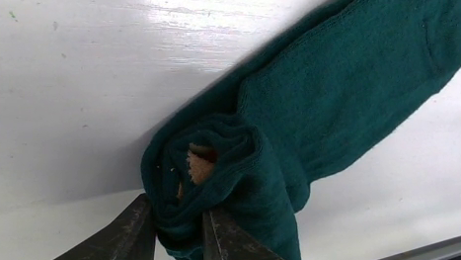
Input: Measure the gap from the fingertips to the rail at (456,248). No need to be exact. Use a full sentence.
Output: The distance from the fingertips to the rail at (456,248) is 35 centimetres.
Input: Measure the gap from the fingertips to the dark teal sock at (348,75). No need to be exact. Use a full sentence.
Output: The distance from the fingertips to the dark teal sock at (348,75) is 8 centimetres.
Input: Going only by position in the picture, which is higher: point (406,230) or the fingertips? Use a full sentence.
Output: The fingertips are higher in the picture.
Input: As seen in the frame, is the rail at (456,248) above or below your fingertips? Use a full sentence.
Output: The rail at (456,248) appears below the fingertips in the frame.
